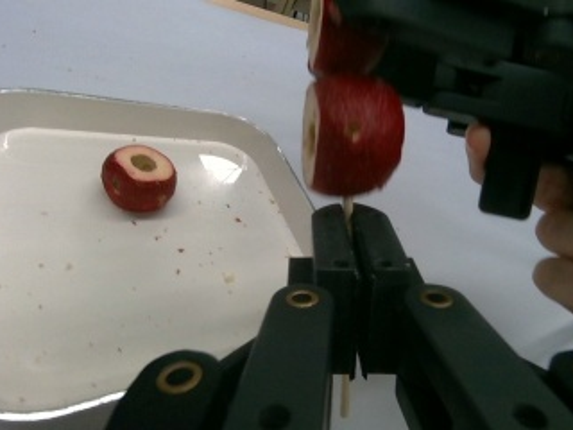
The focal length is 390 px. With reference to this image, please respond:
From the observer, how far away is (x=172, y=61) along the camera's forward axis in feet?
0.97

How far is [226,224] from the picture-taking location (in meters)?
0.20

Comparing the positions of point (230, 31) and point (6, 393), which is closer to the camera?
point (6, 393)

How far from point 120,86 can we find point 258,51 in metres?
0.17

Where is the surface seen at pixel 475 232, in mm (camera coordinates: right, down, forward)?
(153, 14, 306)

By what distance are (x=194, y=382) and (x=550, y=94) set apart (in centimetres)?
13.8

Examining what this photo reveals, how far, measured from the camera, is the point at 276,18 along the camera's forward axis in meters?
0.47

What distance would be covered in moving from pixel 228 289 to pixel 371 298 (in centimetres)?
10.9

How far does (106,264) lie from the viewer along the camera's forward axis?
15.8 cm

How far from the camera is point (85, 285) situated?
14.9 cm

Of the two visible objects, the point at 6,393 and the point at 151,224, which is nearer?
the point at 6,393

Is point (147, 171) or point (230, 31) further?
point (230, 31)

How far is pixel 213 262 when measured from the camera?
180mm

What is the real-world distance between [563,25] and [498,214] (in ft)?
0.22

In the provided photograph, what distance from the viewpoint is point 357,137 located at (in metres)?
0.08

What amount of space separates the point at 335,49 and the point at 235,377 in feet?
0.23

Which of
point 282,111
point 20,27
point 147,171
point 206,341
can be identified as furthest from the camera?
point 282,111

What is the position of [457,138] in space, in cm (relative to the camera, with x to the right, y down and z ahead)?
(19.9, -8.8, 44.1)

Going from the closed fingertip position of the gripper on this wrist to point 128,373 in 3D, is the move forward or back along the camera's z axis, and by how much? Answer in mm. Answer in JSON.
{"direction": "forward", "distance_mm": 22}

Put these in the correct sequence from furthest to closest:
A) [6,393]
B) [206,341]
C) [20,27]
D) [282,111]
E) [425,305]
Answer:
[282,111]
[20,27]
[206,341]
[6,393]
[425,305]

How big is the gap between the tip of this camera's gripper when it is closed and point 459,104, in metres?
0.06

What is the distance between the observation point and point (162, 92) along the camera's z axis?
26.2 cm

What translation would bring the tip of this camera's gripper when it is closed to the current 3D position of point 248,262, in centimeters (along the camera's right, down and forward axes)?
(-3.4, 1.5, 7.5)

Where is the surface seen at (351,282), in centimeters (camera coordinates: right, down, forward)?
(1.3, 1.3, 7.6)

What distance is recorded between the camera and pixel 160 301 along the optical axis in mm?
157

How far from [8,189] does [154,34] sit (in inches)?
7.84

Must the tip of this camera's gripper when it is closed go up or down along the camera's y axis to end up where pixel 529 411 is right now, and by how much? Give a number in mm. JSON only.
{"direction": "down", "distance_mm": 16}
